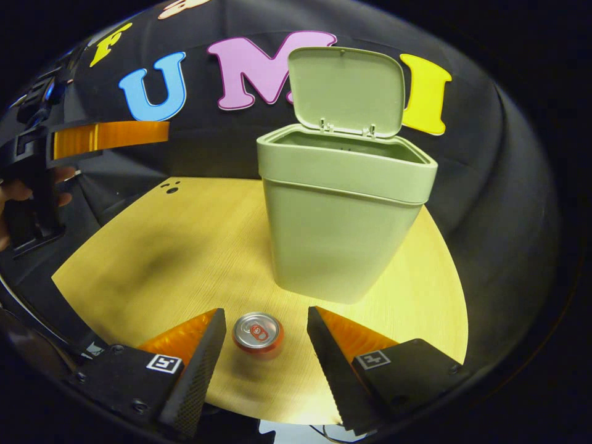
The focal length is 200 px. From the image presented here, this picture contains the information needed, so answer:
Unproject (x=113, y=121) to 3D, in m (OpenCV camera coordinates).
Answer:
(-0.712, -0.501, 0.437)

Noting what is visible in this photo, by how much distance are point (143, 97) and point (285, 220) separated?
0.705 metres

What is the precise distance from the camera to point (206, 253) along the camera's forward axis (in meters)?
0.404

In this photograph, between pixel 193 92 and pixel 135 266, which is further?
pixel 193 92

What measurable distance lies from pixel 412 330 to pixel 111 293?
0.616 meters

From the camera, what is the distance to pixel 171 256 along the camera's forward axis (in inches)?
15.21

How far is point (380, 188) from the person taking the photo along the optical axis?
0.165m

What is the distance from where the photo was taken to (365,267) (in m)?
0.235

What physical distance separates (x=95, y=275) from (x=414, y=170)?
2.157 feet

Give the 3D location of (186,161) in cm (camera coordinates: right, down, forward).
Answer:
(-42.2, -28.2, 66.7)

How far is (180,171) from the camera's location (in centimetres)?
74.1

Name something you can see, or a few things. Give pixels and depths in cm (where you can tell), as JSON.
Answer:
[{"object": "wooden worktop", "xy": [163, 246], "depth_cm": 41.1}, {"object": "pop can", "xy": [258, 335]}, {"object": "bin", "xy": [341, 209], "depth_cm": 19.5}]

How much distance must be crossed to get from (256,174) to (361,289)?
1.921 ft

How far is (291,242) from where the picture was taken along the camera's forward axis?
252 millimetres

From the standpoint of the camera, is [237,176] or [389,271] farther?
[237,176]

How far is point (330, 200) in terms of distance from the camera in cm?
19.2

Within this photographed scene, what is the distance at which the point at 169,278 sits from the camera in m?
0.333
